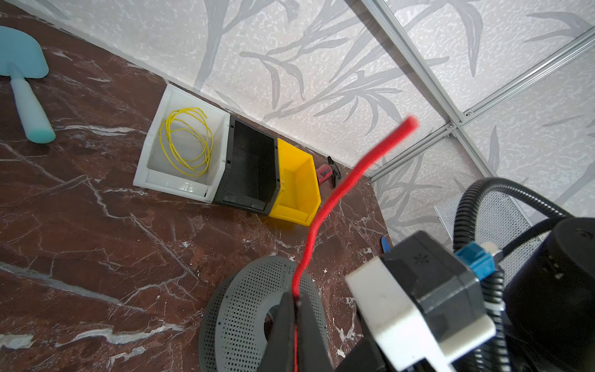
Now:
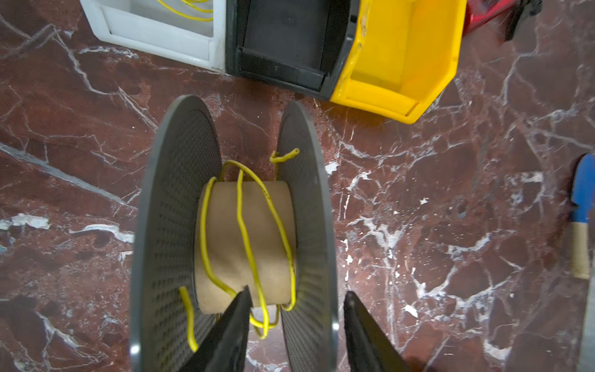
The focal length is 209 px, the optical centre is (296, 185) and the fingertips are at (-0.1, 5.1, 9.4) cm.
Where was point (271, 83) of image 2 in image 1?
[237, 207]
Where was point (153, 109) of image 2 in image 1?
[155, 226]
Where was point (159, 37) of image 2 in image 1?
[176, 184]
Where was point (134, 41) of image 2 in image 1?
[159, 186]
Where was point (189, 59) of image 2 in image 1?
[193, 196]
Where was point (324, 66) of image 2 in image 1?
[263, 199]
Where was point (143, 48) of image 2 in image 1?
[164, 190]
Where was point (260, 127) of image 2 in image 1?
[228, 234]
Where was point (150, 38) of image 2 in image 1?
[171, 184]
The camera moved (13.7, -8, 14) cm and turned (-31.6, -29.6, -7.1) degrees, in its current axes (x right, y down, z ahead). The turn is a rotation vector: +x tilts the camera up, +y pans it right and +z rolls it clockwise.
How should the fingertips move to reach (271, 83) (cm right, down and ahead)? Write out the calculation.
In image 1: (237, 207)
Lens distortion: small
With the camera's turn undone = (237, 207) rotated by (31.6, 29.6, 7.1) degrees = (356, 81)
Shift in x = 356 - 271 = 85 px
Pixels from centre = 356 - 296 = 60 px
Depth = (focal length * move right - pixels from centre * move ahead) / shift = (209 * 13.7 - 60 * 14) / 85 = (2863.3 - 840) / 85 = 2023.3 / 85 = 23.8 cm
Right of the camera ≈ -2.9 cm
Down from the camera ≈ -10.9 cm
From the fingertips = (right, down, depth) - fingertips = (-2.9, -10.9, 23.8) - (-0.1, 5.1, 9.4) = (-2.8, -16.0, 14.4) cm
Between the fingers? no
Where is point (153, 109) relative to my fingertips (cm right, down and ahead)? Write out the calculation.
In image 1: (155, 226)
Lens distortion: small
With the camera's turn undone = (155, 226) rotated by (31.6, 29.6, 7.1) degrees = (281, 98)
Shift in x = 281 - 153 = 128 px
Pixels from centre = 281 - 296 = -15 px
Depth = (focal length * move right - pixels from centre * move ahead) / shift = (209 * 13.7 - (-15) * 14) / 128 = (2863.3 - (-210)) / 128 = 3073.3 / 128 = 24.0 cm
Right of the camera ≈ -16.4 cm
Down from the camera ≈ -8.1 cm
From the fingertips = (right, down, depth) - fingertips = (-16.4, -8.1, 24.0) - (-0.1, 5.1, 9.4) = (-16.3, -13.2, 14.6) cm
Between the fingers? no
